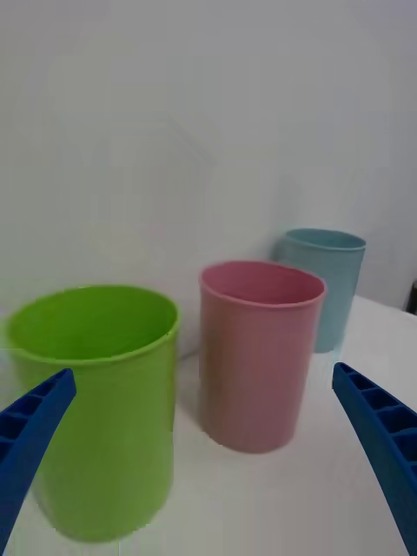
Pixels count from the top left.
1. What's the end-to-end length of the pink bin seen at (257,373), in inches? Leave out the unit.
10.5
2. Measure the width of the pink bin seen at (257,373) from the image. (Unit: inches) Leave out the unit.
5.7
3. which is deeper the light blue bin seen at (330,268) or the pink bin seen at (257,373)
light blue bin
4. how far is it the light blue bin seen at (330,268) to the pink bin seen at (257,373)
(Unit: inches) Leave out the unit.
12.3
